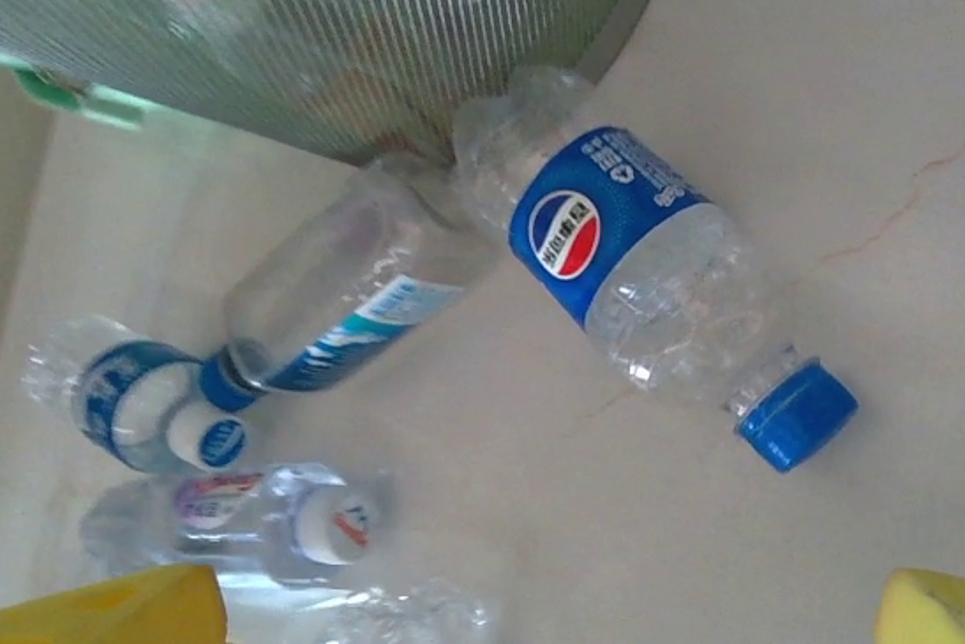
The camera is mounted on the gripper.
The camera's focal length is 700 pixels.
From the wrist camera, does the blue-capped bottle at <657, 263> show up left or right of the gripper?
right

find the forward offset of the blue-capped bottle at <657, 263> from the fingertips along the gripper's pointing direction
Measure in mm.
approx. 116 millimetres

